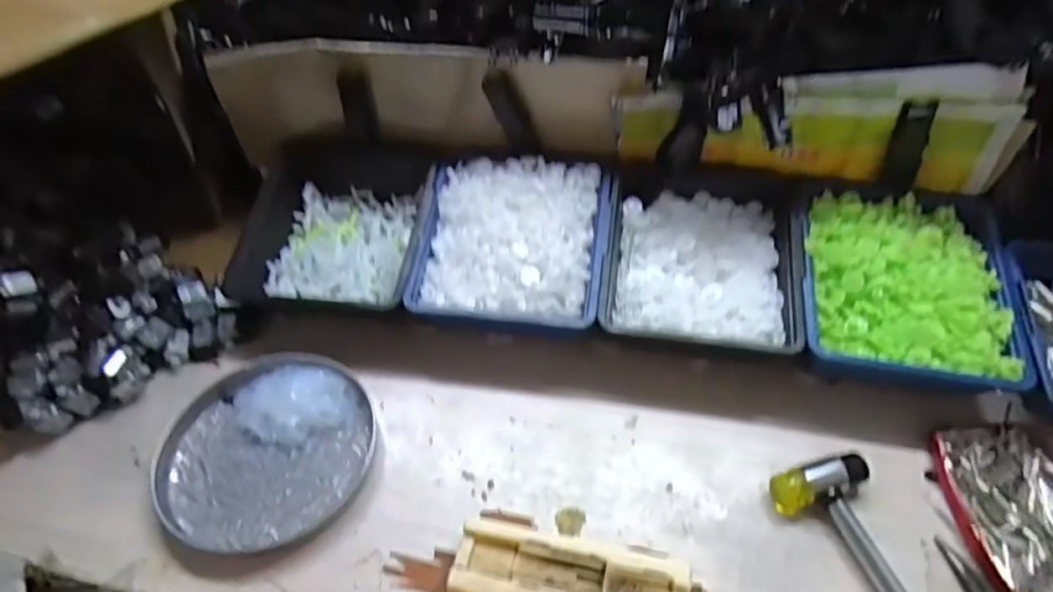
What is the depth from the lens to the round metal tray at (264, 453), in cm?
44.4
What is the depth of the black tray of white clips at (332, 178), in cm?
54.1
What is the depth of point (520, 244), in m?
0.482
